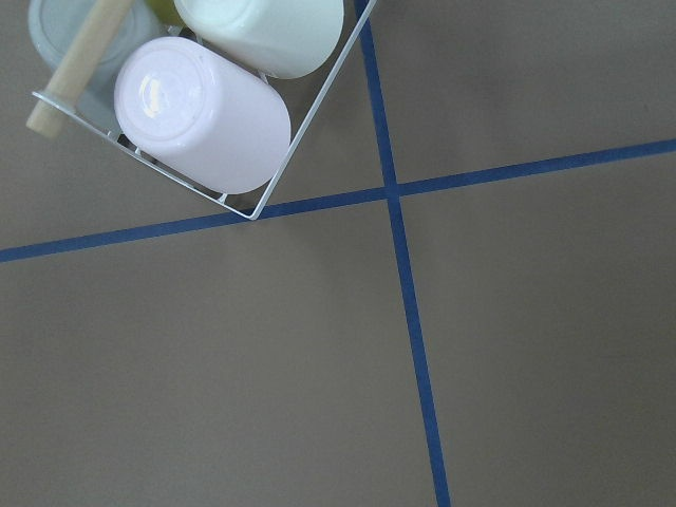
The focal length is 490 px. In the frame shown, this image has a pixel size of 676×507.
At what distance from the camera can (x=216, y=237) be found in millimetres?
391

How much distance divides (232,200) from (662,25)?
36.5 cm

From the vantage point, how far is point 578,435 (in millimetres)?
368

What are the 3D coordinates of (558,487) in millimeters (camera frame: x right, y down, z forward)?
(165, 173, 367)

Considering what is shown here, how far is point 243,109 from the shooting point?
0.248 metres

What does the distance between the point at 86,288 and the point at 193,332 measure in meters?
0.095

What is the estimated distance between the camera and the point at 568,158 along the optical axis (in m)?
0.380

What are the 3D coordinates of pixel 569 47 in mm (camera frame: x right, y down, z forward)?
(182, -164, 385)

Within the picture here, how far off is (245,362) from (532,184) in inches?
10.35

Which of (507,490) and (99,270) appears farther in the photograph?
(99,270)

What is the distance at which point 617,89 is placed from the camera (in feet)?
1.250

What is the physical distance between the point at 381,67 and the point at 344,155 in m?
0.077

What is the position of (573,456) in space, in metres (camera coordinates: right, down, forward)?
(0.176, 0.151, 0.368)

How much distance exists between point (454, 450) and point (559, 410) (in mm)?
84

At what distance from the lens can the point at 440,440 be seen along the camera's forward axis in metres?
0.373

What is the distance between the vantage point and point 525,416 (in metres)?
0.371

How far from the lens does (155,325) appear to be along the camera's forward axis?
389 mm

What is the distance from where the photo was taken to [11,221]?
400 millimetres

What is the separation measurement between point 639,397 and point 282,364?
27.1 centimetres
